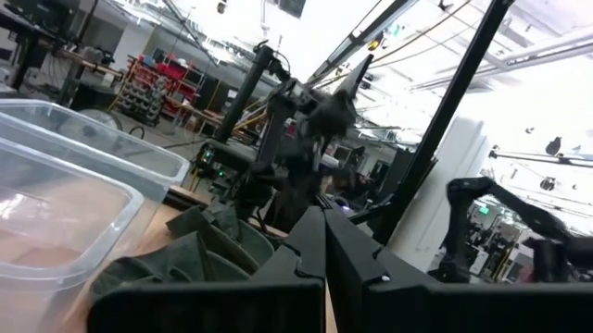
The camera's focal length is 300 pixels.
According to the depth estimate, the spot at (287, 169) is 53.4 cm from the camera.
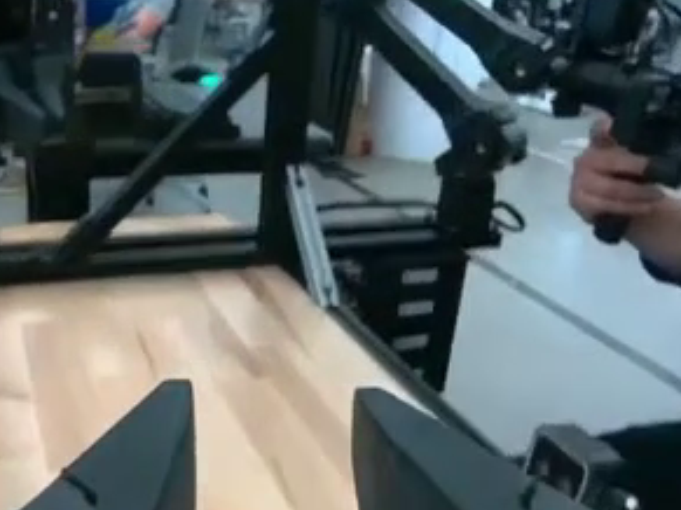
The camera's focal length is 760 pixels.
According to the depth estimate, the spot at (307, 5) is 74.7 cm from the camera.
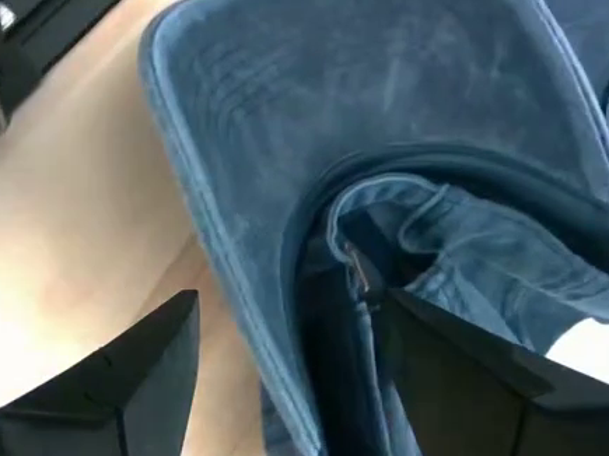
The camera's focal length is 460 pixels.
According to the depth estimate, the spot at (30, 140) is 12.3 cm from the camera.
